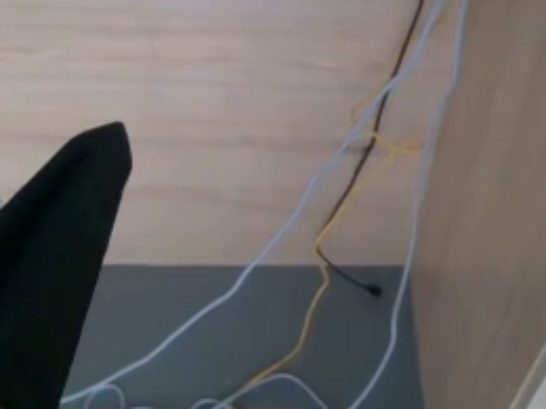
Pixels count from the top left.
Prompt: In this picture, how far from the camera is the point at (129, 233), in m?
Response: 1.254 m.

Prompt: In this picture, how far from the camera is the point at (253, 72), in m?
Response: 0.963 m.

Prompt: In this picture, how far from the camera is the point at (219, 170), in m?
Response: 1.114 m.

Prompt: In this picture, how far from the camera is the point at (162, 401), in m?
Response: 1.153 m.

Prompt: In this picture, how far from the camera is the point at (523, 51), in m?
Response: 0.641 m.

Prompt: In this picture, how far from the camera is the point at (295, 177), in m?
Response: 1.116 m.

